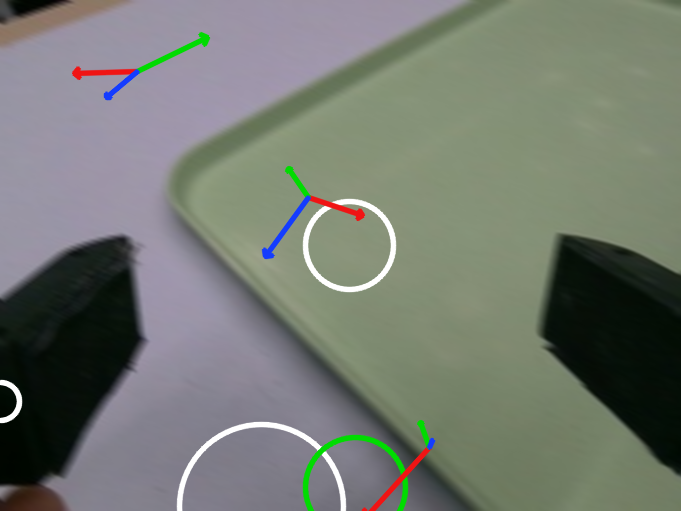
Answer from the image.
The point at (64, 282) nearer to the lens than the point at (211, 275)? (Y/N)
Y.

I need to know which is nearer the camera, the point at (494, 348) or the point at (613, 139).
The point at (494, 348).

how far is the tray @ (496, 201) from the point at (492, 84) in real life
10.4 cm.

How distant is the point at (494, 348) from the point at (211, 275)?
12.1 cm.

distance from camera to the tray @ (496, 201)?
22.8 cm.

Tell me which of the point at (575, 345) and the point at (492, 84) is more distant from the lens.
The point at (492, 84).

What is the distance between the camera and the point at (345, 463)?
15.5 cm.

